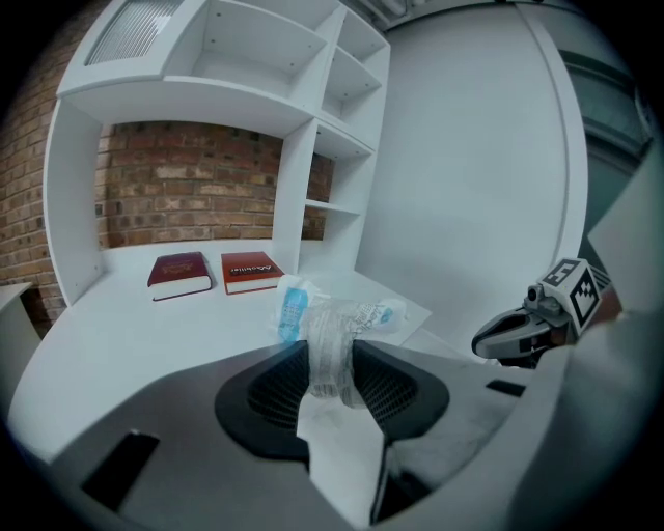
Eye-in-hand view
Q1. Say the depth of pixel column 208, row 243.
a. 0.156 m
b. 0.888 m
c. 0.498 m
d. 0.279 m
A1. c. 0.498 m

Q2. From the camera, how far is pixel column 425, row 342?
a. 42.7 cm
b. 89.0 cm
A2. a. 42.7 cm

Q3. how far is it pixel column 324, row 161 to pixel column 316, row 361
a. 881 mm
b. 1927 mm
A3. a. 881 mm

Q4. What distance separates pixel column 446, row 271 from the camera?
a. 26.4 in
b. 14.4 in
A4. a. 26.4 in

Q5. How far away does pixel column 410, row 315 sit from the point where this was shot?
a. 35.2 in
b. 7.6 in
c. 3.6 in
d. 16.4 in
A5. d. 16.4 in

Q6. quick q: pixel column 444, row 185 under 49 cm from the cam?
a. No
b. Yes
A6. a. No

